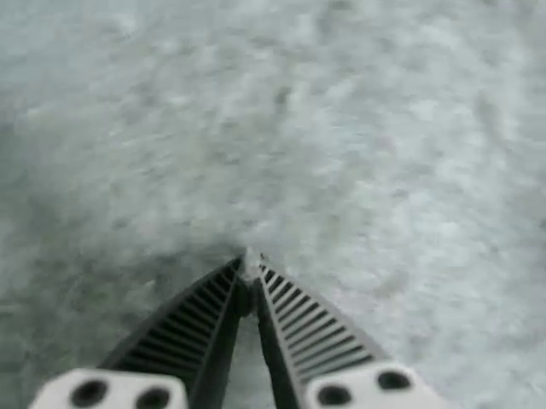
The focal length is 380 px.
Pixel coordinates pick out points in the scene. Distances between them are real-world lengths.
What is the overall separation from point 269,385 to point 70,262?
80mm

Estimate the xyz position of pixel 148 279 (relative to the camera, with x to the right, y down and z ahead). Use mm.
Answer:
(-43, 26, 132)

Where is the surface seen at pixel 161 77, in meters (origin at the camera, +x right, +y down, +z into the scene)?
(-0.040, -0.046, 0.138)

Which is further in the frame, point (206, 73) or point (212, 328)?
point (206, 73)

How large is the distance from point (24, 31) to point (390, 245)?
0.154 metres

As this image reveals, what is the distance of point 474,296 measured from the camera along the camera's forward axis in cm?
12.6

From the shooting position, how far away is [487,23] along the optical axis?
0.133 metres

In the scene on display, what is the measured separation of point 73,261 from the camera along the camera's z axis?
0.441 feet

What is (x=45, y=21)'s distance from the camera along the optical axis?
14.3cm

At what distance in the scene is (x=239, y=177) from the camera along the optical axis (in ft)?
0.438

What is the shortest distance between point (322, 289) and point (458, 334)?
0.046 metres

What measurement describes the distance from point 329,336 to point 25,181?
0.119m

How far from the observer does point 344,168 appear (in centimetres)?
13.2

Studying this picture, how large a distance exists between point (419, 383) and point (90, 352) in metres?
0.109

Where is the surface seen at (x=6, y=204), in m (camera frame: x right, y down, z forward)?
(-0.095, 0.000, 0.137)

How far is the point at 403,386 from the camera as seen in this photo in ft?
0.243

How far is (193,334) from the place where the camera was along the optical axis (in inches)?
3.61

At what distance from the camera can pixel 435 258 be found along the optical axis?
0.127m
